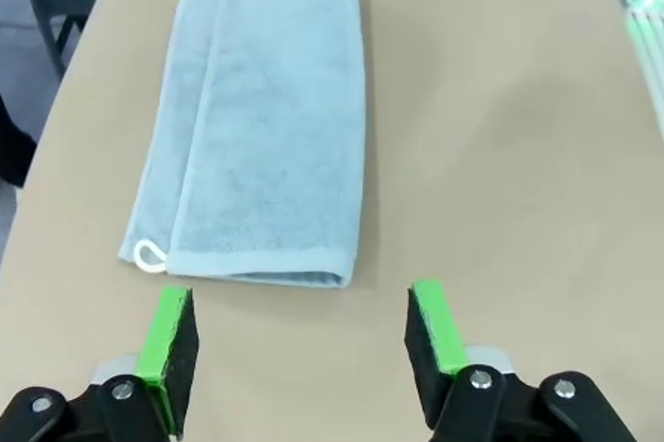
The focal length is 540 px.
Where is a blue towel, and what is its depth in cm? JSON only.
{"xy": [251, 182], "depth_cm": 43.9}
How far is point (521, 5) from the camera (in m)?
0.534
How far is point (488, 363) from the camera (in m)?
0.104
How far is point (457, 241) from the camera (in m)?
0.408
